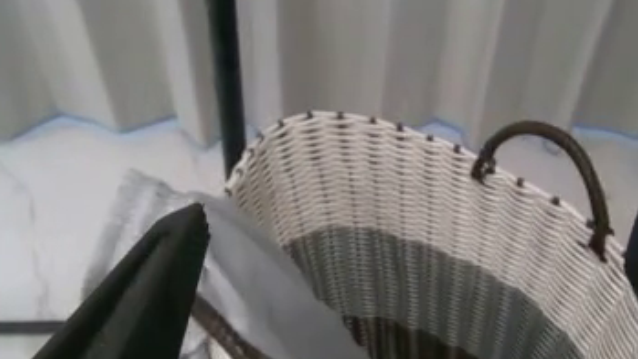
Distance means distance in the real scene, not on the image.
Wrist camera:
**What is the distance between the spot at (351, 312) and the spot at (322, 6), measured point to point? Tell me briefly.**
~63.4cm

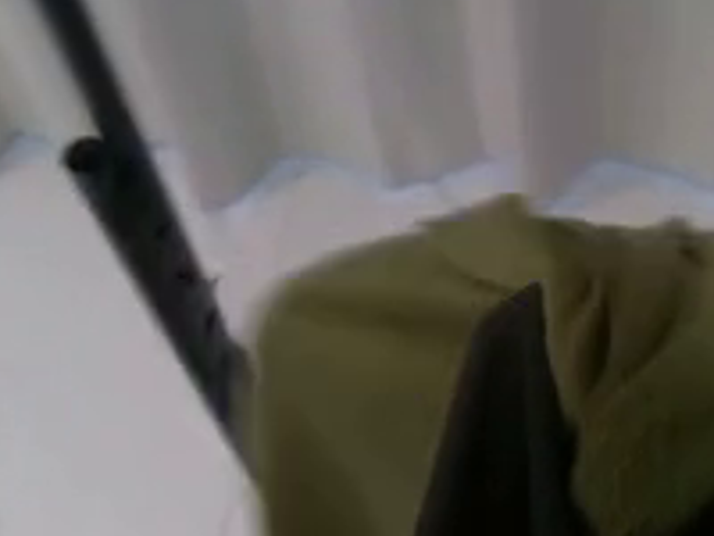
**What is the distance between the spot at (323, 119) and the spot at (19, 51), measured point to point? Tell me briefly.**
~37.3cm

